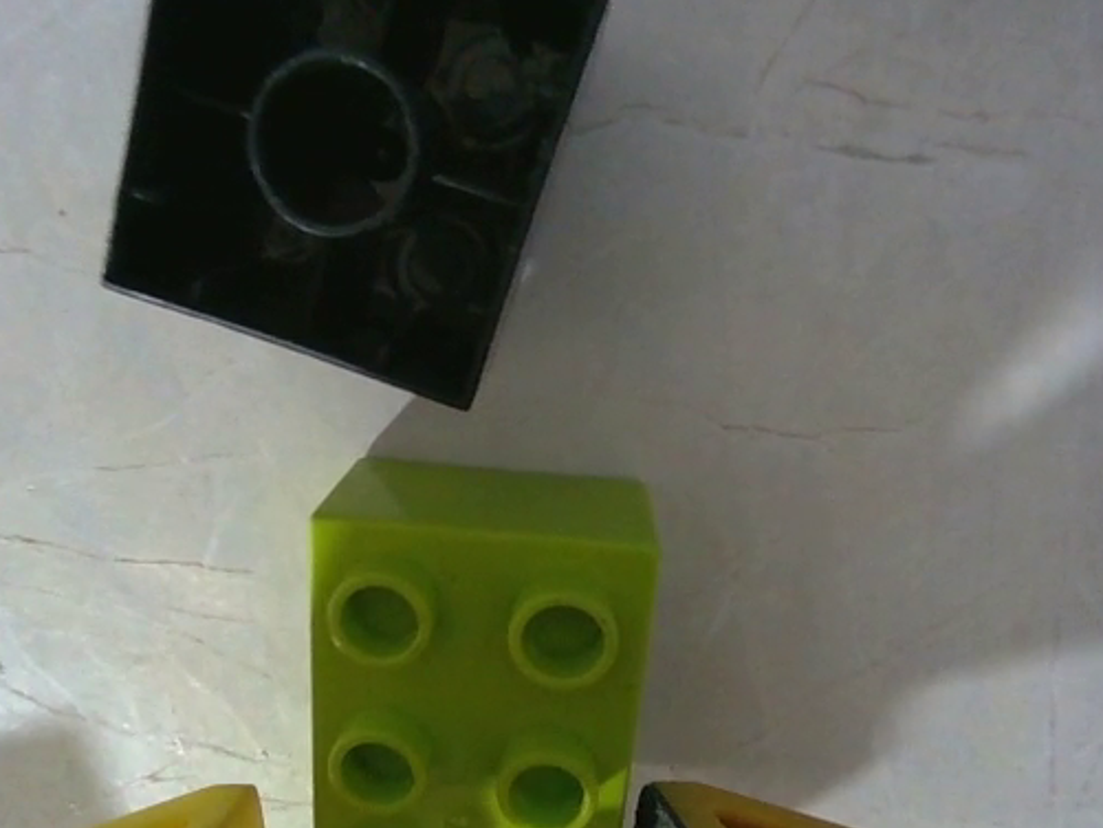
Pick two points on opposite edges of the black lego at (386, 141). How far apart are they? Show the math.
Real size ≈ 3.1 cm
Endpoints: (144, 59), (540, 194)
Size in the image = √((540 − 144)² + (194 − 59)²) = 418 px
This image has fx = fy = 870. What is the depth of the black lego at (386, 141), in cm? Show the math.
Distance = focal length × real size / size in the image = 870 × 3.1 / 418 = 6.5 cm
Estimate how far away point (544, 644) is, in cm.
7.7
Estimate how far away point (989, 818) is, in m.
0.098
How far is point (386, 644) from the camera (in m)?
0.079
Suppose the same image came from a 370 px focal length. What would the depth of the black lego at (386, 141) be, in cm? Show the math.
Distance = focal length × real size / size in the image = 370 × 3.1 / 418 = 2.7 cm
